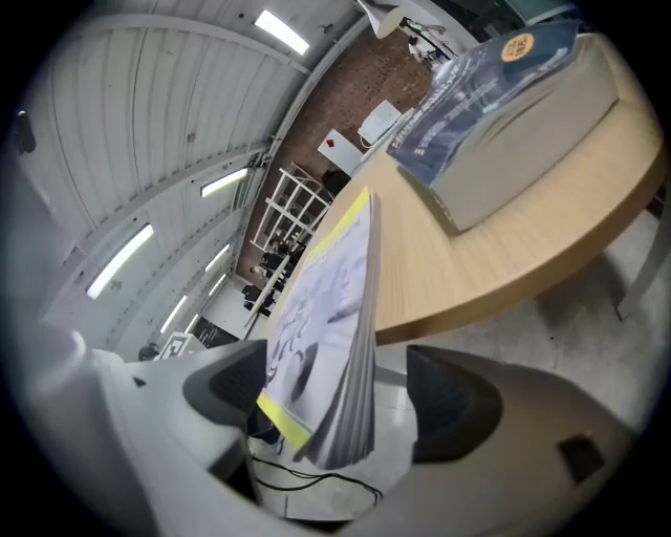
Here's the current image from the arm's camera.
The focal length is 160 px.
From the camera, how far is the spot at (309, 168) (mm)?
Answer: ~3567 millimetres.
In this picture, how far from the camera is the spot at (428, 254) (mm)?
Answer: ~89 millimetres.
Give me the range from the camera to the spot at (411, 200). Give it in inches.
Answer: ~5.6 inches.
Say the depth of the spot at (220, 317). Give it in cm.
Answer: ~588.6 centimetres.
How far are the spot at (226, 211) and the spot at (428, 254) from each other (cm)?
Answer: ~507.2 centimetres.
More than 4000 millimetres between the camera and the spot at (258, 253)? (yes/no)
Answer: Yes.
